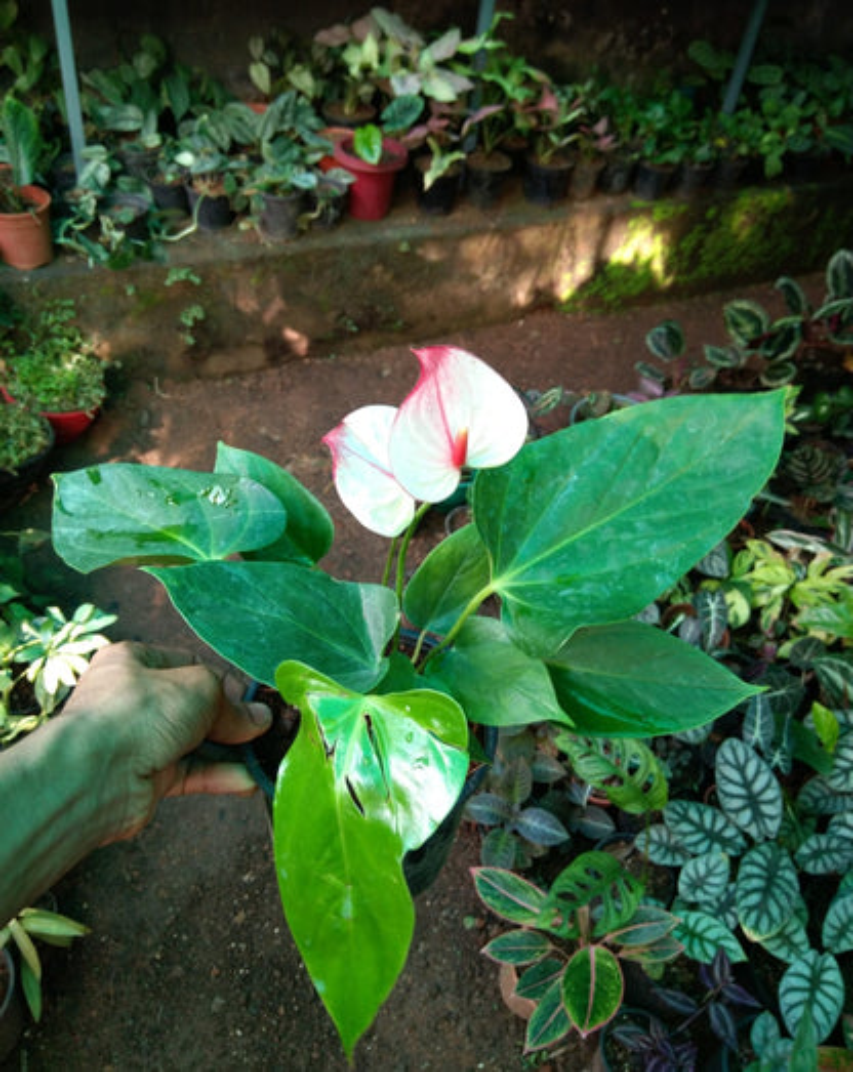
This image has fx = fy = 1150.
### What's the distance from my viewpoint to the red plastic pot @ [372, 177]? Answer in a sentence.
I'd say 1.396m.

### Depth of the glossy green leaf @ [618, 509] from the viewer? Tell me briefly.
Depth: 0.524m.

